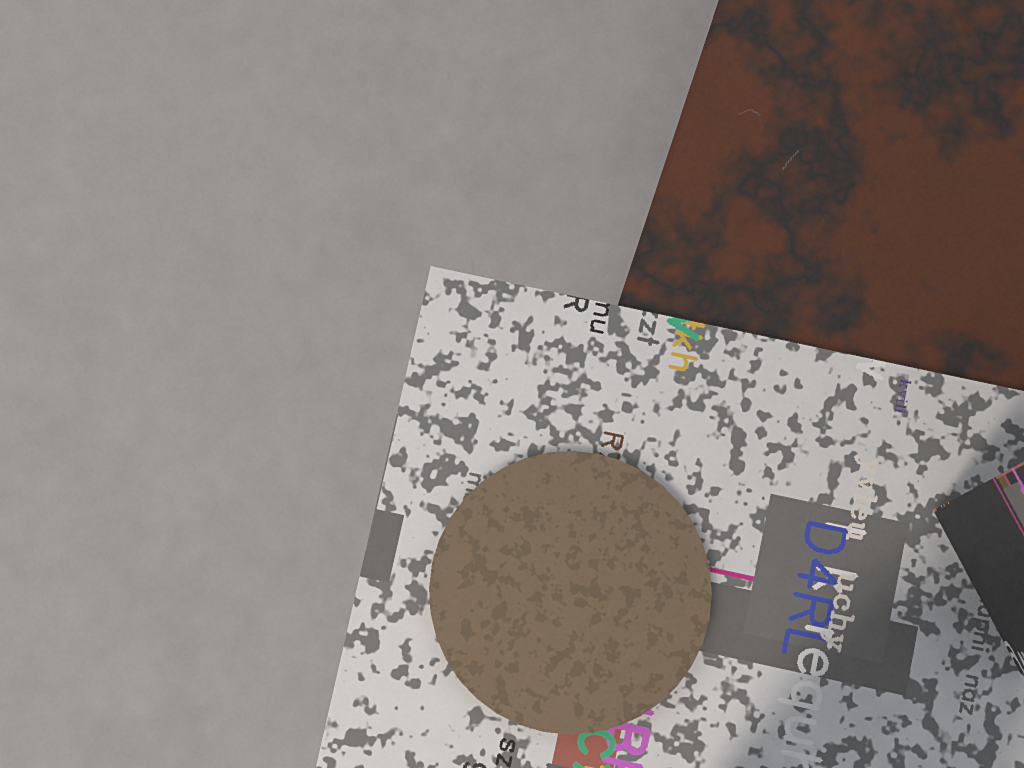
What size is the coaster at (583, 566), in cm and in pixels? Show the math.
True size ~ 8.6 cm
Edges: (507, 718), (633, 467)
Size in the image = sqrt((633 - 507)**2 + (718 - 467)**2) = 281 px
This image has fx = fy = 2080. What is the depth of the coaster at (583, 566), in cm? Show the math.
Distance from the camera = focal length * true size / size in the image = 2080 * 8.6 / 281 = 63.7 cm
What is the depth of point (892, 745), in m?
0.638
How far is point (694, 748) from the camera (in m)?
0.639
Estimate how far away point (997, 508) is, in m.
0.572
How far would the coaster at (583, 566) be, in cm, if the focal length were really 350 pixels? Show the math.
Distance from the camera = focal length * true size / size in the image = 350 * 8.6 / 281 = 10.7 cm
